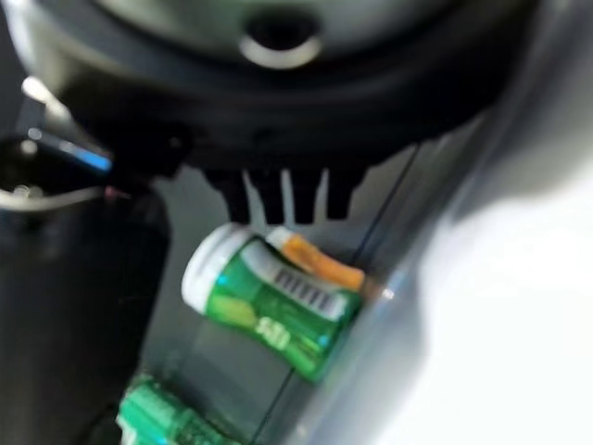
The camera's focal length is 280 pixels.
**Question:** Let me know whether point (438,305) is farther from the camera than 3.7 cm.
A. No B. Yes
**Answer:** B

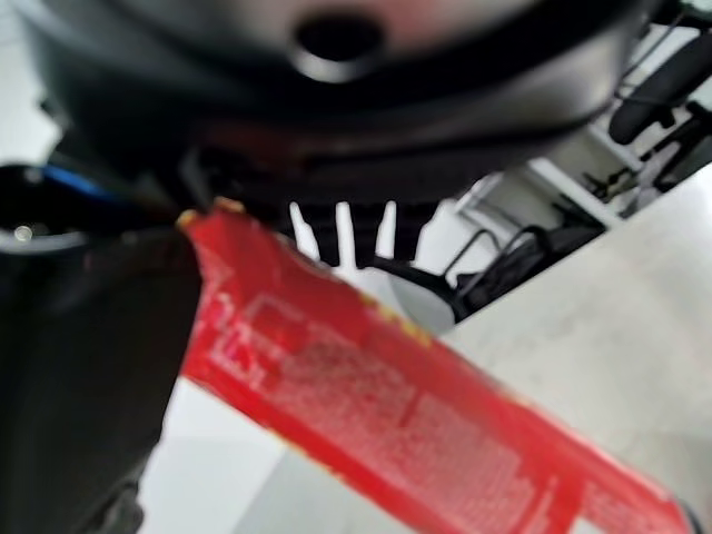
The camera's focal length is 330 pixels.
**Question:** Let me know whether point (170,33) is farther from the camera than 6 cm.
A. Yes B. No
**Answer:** B

